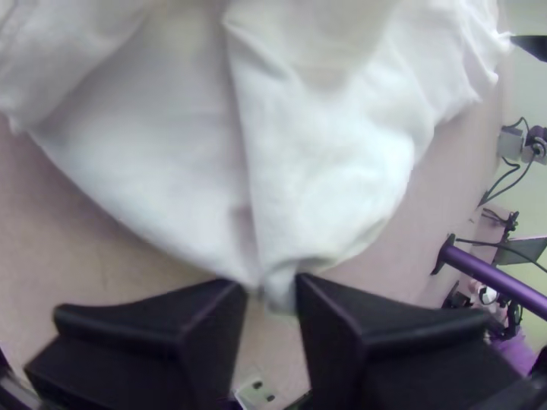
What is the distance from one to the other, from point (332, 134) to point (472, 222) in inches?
18.22

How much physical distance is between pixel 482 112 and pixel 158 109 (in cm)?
40.7

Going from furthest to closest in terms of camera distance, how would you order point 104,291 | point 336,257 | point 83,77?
1. point 336,257
2. point 104,291
3. point 83,77

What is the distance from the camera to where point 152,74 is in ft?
0.24

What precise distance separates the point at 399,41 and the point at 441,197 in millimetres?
184

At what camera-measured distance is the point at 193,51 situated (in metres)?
0.08

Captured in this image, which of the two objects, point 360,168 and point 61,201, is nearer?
point 61,201

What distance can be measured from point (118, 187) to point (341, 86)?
102mm

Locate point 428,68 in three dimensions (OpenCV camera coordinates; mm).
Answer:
(99, -88, 130)

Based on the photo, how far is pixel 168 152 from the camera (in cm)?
8.5

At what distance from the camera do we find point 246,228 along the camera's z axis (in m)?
0.10

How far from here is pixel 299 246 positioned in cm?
10.1

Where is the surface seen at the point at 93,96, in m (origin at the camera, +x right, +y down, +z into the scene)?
(-0.058, -0.036, 0.065)

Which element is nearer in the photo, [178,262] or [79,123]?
[79,123]

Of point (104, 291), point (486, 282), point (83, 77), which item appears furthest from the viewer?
point (486, 282)

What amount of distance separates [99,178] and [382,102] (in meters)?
0.13

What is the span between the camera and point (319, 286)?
0.08 metres

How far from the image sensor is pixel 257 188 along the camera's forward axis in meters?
0.10

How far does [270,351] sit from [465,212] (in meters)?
0.36

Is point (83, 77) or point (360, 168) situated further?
point (360, 168)

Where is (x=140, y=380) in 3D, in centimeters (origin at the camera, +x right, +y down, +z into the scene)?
(-2.2, 2.9, 3.2)

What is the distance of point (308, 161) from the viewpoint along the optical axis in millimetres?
106

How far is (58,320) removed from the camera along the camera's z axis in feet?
0.12
